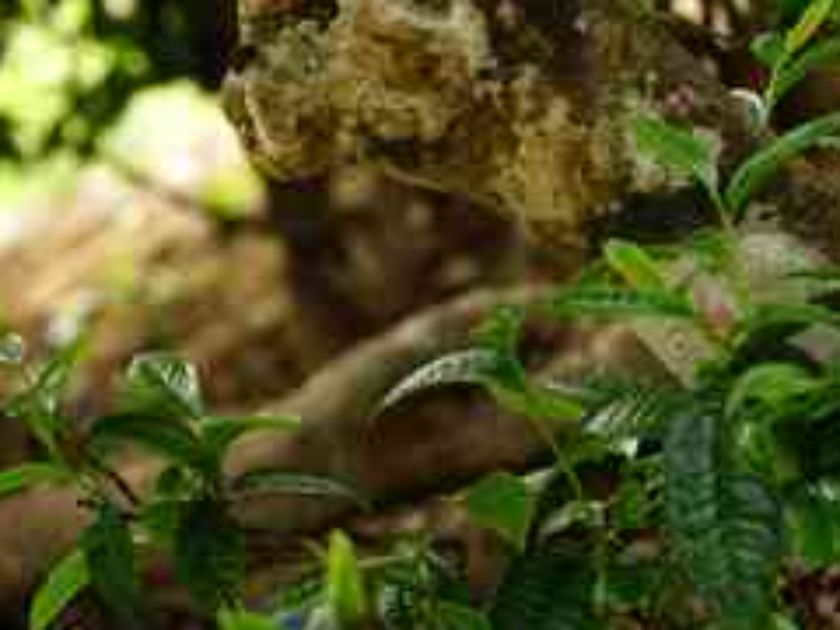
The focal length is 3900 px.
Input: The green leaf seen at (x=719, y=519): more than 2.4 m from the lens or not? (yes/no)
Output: no
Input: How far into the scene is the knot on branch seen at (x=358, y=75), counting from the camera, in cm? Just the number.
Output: 186.0
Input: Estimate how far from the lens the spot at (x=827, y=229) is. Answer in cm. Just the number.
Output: 181.1
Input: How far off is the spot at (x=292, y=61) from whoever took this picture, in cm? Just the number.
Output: 187.7
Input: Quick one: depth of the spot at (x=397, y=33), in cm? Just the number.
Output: 184.4
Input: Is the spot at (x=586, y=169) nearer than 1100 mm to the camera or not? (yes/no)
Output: no
